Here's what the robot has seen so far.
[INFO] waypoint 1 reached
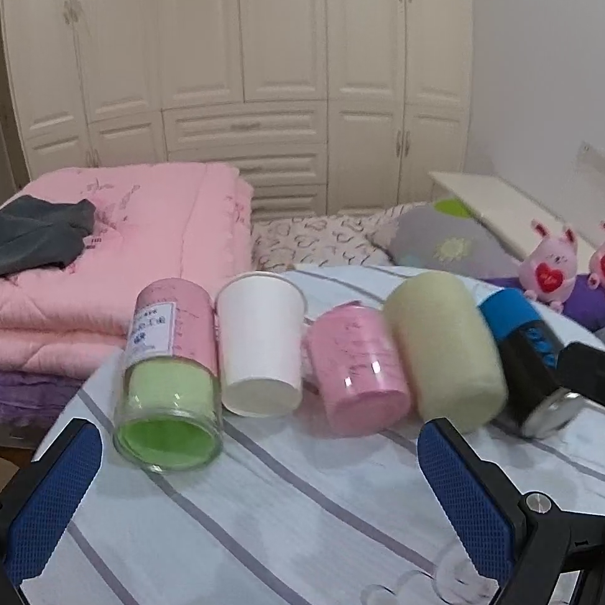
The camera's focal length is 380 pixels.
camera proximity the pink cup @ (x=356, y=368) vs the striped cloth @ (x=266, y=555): the striped cloth
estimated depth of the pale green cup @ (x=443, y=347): 22.8 centimeters
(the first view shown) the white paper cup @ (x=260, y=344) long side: 10.4 centimeters
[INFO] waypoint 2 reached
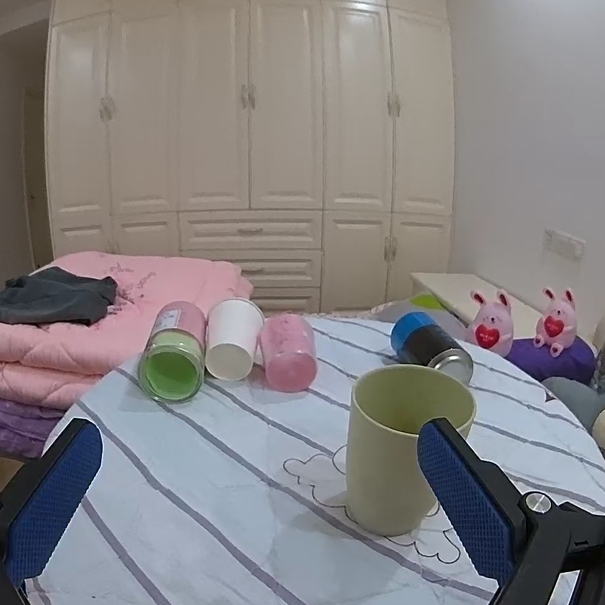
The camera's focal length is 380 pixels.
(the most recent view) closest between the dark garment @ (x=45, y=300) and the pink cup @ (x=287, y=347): the pink cup
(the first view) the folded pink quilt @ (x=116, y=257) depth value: 81.1 centimeters
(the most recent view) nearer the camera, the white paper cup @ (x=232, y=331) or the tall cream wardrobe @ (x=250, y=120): the white paper cup
